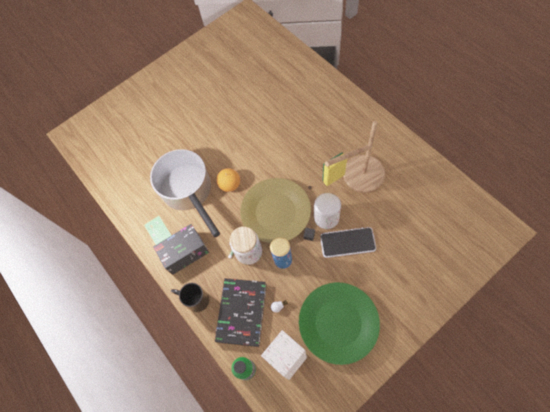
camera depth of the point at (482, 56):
8 ft
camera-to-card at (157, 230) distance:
5 ft
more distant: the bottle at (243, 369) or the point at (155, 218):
The point at (155, 218)
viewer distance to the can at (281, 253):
4 ft
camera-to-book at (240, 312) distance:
4 ft
